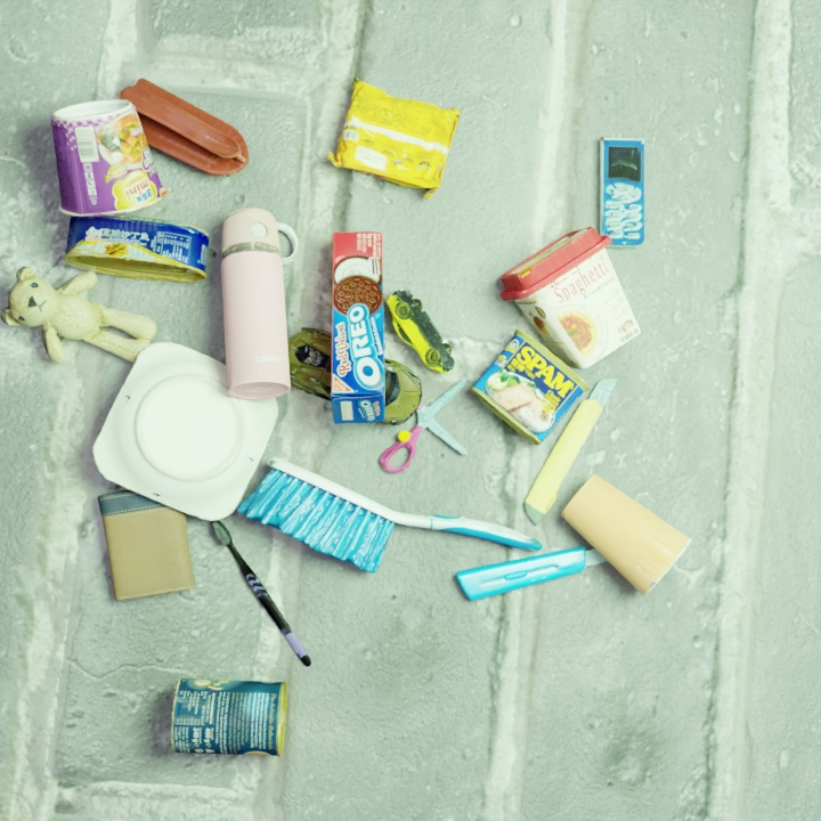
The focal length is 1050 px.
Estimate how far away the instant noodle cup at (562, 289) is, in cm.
111.9
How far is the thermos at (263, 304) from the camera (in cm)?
110.9
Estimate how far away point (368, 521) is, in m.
1.085
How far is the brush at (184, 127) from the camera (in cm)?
112.4
